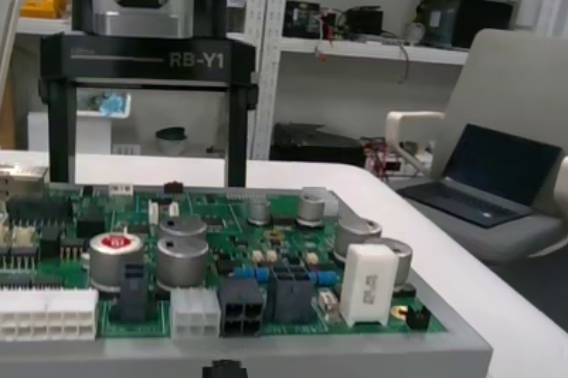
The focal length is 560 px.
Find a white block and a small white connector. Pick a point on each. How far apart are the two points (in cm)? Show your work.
White block: at (370, 276), depth ~ 17.7 cm
Small white connector: at (189, 312), depth ~ 16.7 cm
Gap in the image plane ~ 5.8 cm
Depth gap = 17.7 - 16.7 = 1.0 cm
Straight-line distance = sqrt(gap in the image plane**2 + depth gap**2) = sqrt(5.8**2 + 1.0**2) = 5.9 cm
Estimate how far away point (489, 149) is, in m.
1.713
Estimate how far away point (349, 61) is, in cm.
287.3
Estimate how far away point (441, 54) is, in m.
2.589
